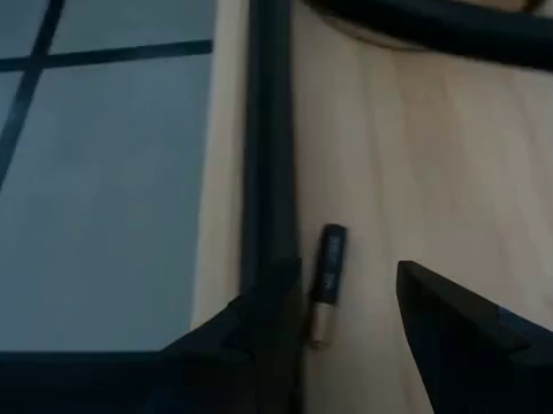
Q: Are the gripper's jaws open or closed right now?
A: They are open.
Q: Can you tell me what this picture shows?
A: A blurry, dim view past dark gripper jaws of a small black cylinder with a copper-coloured end, like a battery, lying on a pale wooden surface beside a dark strip, with grey tiles to the left and a dark curved object at the top.
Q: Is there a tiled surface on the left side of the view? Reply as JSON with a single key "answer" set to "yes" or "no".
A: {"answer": "yes"}
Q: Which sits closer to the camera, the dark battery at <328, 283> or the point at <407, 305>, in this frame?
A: I'd say the point at <407, 305>.
